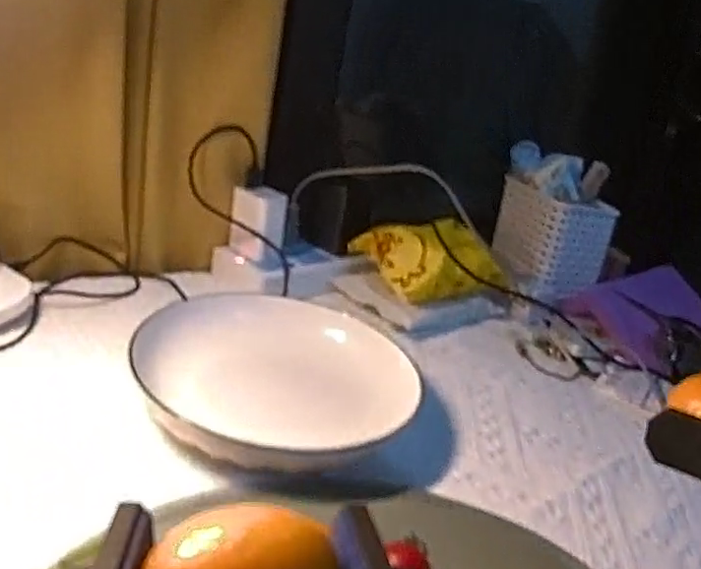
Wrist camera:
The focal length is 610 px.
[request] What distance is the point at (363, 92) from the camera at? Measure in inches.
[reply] I'd estimate 24.3 inches.
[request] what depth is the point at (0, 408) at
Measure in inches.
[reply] The depth is 11.5 inches.
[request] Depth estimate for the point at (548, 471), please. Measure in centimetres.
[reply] Somewhere near 35.6 centimetres.
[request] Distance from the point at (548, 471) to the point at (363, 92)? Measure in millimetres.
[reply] That's roughly 425 millimetres.
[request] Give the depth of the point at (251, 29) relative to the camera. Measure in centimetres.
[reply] It's about 42.7 centimetres away.
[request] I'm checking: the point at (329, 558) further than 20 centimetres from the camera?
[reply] No
